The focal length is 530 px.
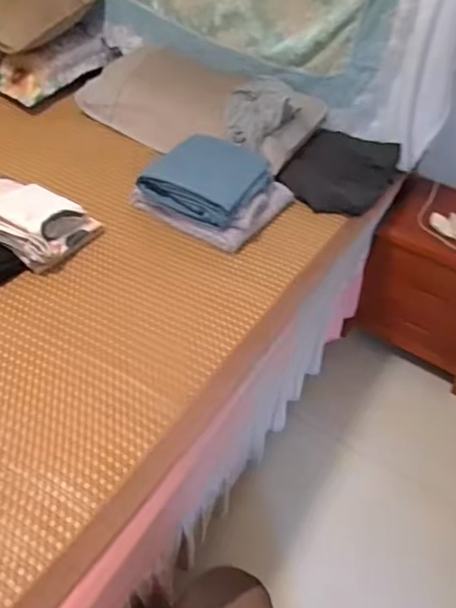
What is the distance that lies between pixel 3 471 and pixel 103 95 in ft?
4.345

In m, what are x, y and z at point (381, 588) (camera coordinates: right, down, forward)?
(0.394, 0.731, 1.328)

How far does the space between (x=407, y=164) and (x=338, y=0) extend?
0.481 metres

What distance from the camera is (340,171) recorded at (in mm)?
1456

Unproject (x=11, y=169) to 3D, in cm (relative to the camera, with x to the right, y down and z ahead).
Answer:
(-62.2, -38.5, 150.6)

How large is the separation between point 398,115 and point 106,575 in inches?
55.01

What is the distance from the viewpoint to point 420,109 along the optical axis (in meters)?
1.514

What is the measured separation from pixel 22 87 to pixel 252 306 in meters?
1.154

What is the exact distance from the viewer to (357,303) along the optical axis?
1761 millimetres

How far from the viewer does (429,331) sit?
1684 millimetres

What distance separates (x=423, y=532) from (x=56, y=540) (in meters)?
1.122

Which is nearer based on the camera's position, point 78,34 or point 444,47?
point 444,47

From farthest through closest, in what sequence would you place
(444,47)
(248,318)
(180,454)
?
1. (444,47)
2. (248,318)
3. (180,454)

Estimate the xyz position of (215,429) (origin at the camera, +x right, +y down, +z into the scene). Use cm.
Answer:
(-2.3, 22.6, 92.8)

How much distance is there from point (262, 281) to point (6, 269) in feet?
1.877

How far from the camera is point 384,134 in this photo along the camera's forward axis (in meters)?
1.595

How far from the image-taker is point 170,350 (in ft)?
3.379

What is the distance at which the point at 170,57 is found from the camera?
1688mm

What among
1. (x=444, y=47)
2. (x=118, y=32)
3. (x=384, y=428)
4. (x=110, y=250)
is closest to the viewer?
(x=110, y=250)

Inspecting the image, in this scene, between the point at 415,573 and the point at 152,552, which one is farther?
the point at 415,573

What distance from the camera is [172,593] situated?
3.325ft

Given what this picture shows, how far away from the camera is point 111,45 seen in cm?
192.8

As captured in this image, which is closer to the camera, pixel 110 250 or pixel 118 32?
pixel 110 250
